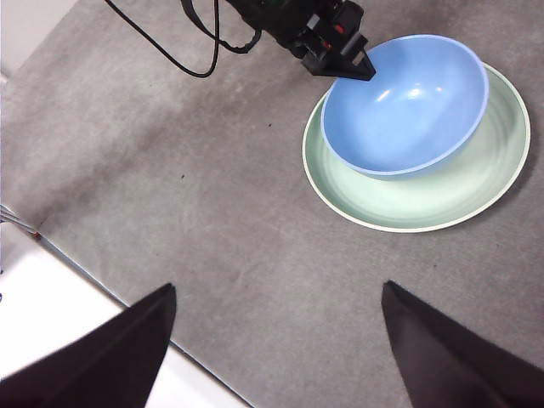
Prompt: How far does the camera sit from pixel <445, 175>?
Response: Approximately 0.351 m.

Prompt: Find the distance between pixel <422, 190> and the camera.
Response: 0.353 m, roughly.

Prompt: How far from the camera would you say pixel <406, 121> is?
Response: 0.381 m or so.

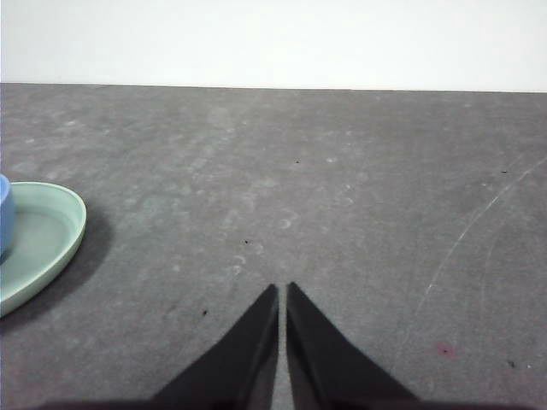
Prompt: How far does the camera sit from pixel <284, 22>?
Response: Approximately 0.643 m.

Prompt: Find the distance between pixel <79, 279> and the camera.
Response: 0.302 m, roughly.

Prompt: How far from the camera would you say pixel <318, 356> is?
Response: 0.079 m or so.

